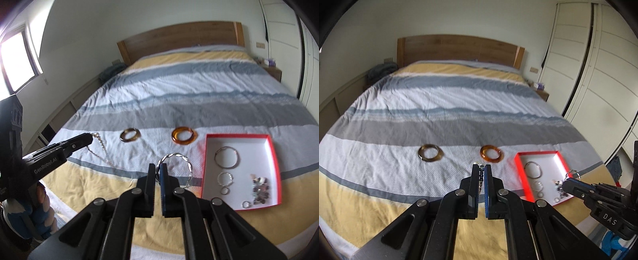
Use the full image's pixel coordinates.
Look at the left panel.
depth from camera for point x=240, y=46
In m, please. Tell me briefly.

I'd estimate 0.999 m.

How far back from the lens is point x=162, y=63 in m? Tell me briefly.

Depth: 1.180 m.

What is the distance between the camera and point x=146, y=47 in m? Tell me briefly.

That's 1.462 m.

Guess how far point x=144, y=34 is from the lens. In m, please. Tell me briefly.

Close to 1.323 m.

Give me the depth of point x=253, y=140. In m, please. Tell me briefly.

About 0.282 m.

